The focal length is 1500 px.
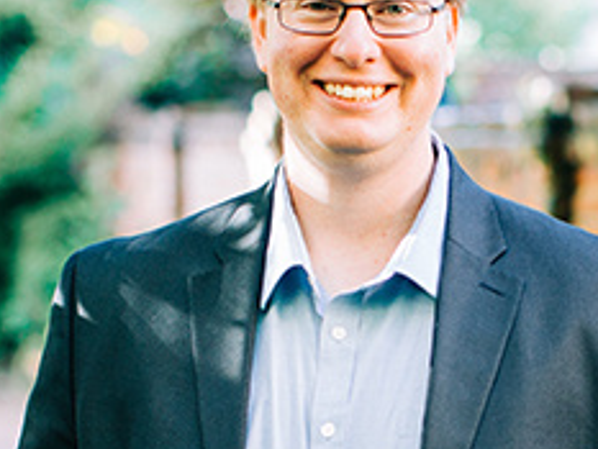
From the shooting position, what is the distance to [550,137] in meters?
5.49

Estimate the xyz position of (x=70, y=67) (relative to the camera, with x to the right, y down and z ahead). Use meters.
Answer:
(-1.93, -1.34, 13.19)

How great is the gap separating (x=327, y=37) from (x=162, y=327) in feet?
1.45

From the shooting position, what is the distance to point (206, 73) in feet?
46.4

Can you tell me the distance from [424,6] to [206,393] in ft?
1.85

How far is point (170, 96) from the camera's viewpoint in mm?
14144

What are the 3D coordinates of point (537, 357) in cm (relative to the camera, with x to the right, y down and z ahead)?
(30, 17, 186)

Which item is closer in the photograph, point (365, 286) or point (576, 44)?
point (365, 286)

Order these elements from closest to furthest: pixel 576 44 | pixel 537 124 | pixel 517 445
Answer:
pixel 517 445, pixel 537 124, pixel 576 44

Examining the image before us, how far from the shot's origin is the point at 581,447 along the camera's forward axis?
72.7 inches

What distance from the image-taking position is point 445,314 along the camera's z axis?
6.17 ft

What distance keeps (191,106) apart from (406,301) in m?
12.1

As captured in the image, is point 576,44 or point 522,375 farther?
point 576,44

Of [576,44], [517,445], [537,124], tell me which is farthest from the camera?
[576,44]

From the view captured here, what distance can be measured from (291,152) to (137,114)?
462 inches

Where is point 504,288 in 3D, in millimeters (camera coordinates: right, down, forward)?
(264, 83, 1911)

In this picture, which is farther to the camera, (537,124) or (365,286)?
(537,124)

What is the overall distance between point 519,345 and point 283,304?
1.09 ft

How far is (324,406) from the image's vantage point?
1.89m

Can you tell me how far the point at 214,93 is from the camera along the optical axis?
14.2 metres

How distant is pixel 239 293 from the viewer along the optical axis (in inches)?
78.3

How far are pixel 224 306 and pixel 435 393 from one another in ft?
1.06

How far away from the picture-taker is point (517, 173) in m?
5.94
